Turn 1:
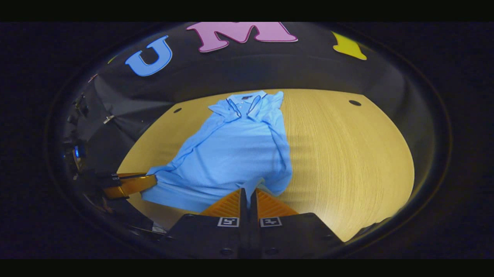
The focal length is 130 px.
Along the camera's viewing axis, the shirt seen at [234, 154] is 30.4cm out.
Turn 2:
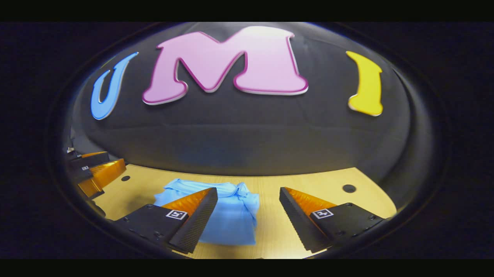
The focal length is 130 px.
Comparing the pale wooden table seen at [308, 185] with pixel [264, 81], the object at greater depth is the pale wooden table seen at [308, 185].
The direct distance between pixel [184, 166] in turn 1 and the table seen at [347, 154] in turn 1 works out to 41.9cm.
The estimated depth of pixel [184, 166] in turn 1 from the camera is 29.2cm.
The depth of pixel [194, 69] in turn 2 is 24.2cm.
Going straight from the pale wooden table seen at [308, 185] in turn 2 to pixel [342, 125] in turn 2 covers 28.2cm.
